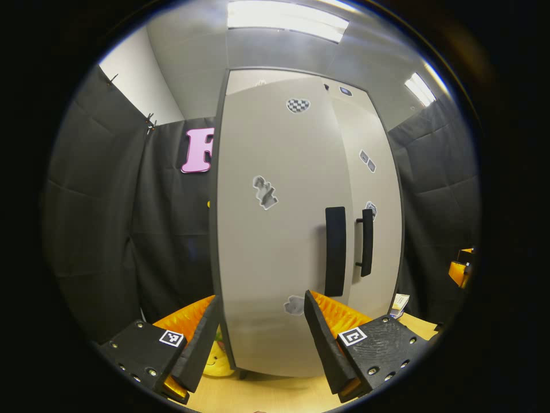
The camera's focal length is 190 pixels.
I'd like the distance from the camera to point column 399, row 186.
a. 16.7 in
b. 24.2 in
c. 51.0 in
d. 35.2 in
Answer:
a. 16.7 in
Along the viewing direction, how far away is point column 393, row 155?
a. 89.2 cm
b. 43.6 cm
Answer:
b. 43.6 cm
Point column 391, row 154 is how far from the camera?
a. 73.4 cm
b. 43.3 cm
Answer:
b. 43.3 cm
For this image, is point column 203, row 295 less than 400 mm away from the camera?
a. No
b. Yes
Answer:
a. No
